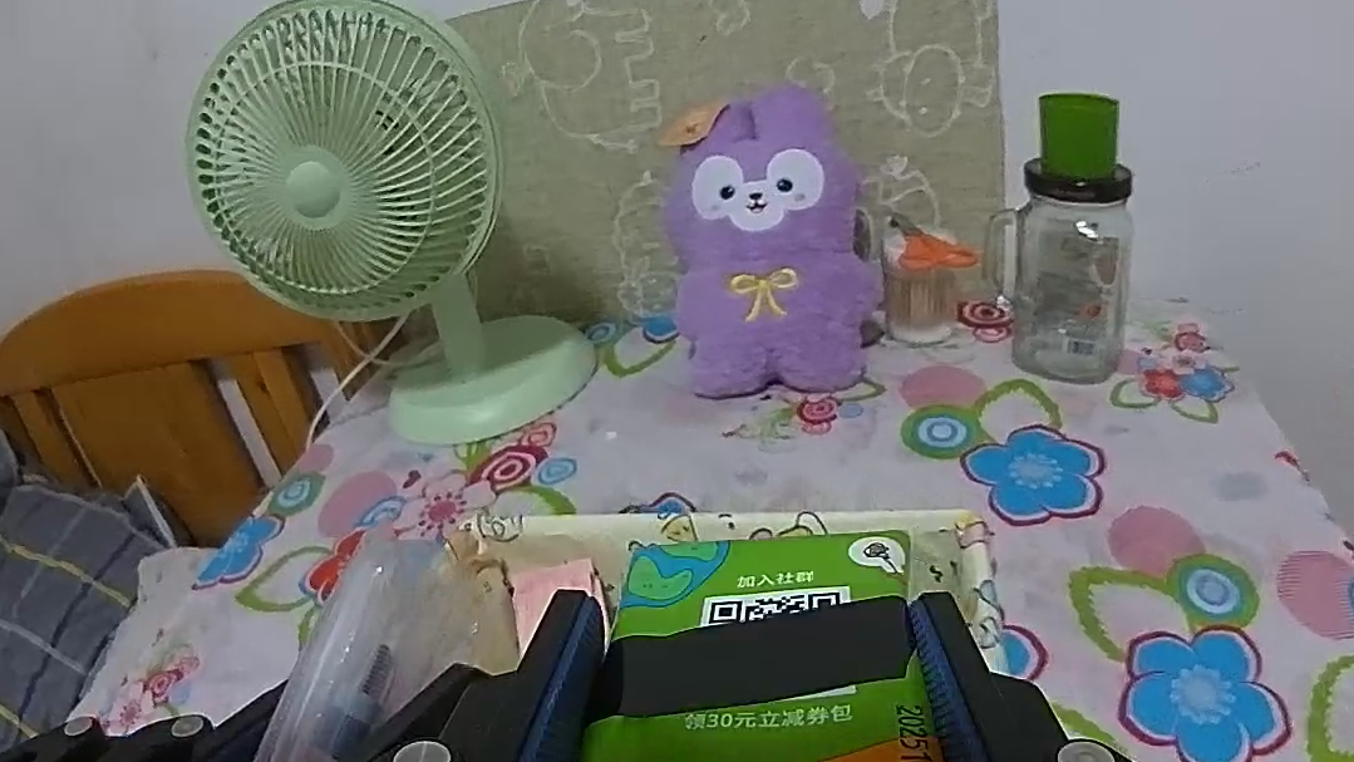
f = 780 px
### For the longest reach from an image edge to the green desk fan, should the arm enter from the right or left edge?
Right

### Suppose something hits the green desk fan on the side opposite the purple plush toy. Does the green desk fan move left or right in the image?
Right

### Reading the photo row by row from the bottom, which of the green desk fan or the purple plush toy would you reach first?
The purple plush toy

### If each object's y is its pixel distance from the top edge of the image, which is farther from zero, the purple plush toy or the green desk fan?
The purple plush toy

